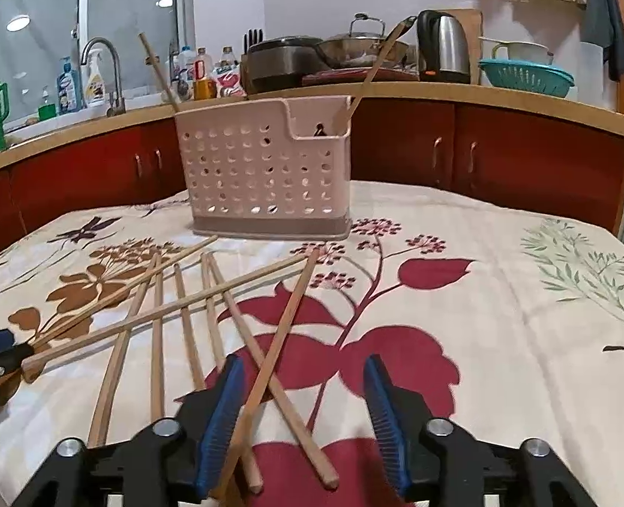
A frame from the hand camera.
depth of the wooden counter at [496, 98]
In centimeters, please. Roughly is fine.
54 centimetres
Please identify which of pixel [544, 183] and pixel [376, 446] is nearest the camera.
pixel [376, 446]
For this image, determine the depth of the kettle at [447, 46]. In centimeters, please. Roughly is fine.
70 centimetres
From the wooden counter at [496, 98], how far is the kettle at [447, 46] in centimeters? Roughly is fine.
29 centimetres
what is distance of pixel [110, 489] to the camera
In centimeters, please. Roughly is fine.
5 centimetres
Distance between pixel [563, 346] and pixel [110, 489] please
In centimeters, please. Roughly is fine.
26 centimetres
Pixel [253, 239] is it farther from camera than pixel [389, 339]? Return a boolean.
true
